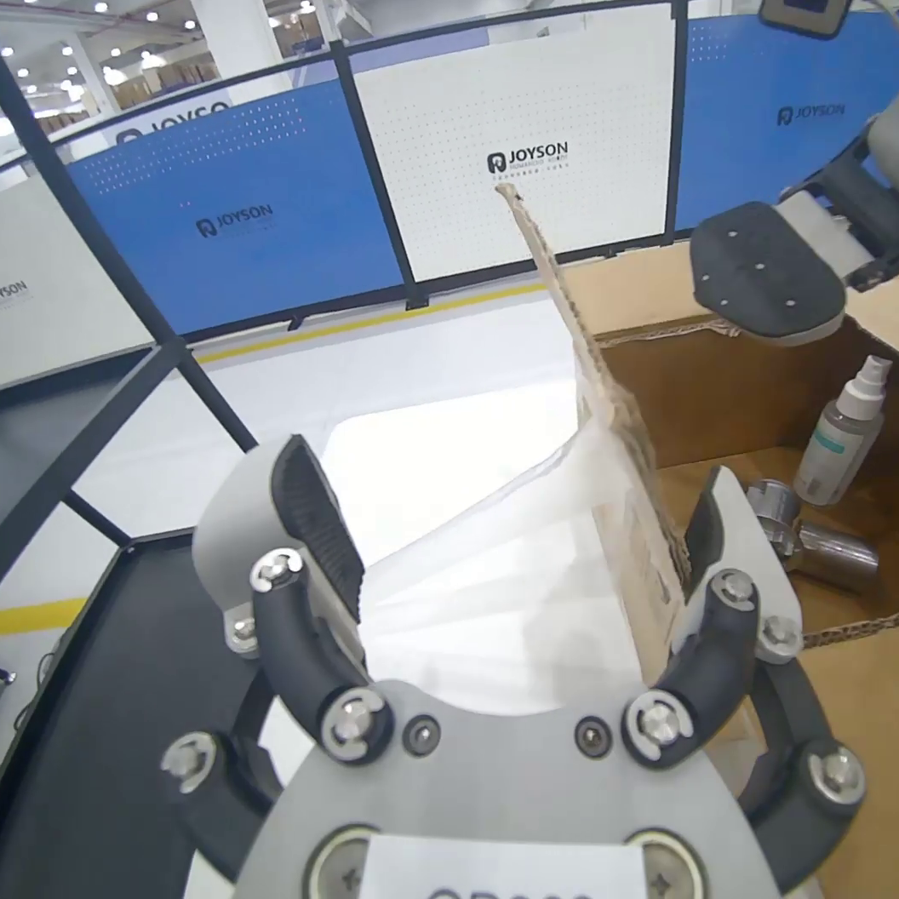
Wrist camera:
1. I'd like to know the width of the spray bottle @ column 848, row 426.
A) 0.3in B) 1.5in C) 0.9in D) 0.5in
B
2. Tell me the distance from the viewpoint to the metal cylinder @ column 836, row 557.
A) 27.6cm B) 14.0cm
A
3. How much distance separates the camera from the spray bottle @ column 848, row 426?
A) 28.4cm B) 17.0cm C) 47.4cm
A
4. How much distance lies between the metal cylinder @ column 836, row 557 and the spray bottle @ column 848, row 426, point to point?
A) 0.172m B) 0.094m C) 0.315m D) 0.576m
B
